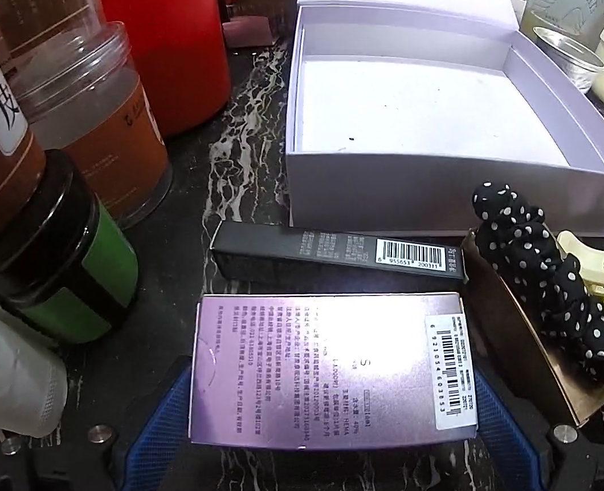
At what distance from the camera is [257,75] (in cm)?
29.9

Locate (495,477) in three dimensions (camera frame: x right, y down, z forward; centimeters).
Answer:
(8.5, 10.3, 11.3)

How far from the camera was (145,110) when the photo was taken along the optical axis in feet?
0.58

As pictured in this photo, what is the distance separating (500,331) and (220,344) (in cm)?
12.1

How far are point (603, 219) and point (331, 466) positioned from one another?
0.22 m

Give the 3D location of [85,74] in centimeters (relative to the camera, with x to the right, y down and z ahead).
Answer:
(-10.3, -8.1, 12.8)

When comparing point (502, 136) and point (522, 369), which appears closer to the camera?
point (522, 369)

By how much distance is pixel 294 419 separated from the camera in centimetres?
9.4

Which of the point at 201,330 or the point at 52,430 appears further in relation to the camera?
the point at 52,430

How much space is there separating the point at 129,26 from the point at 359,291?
0.21 metres

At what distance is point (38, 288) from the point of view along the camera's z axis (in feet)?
0.38

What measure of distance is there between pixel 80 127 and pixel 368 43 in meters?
0.27

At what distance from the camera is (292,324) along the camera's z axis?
109 mm

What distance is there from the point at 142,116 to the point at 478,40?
1.028 feet

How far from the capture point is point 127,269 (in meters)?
0.17

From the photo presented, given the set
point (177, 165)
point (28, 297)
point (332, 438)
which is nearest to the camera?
point (332, 438)

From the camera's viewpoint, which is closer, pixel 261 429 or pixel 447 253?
pixel 261 429

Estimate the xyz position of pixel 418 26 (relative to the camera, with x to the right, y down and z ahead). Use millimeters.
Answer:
(106, -211, 273)

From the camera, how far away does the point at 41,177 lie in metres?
0.12

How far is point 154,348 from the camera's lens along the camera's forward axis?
16.0cm

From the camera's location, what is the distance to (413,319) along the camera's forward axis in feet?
0.35

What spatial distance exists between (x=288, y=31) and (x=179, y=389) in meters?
0.36

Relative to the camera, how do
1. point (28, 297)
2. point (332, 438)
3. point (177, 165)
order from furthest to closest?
point (177, 165), point (28, 297), point (332, 438)
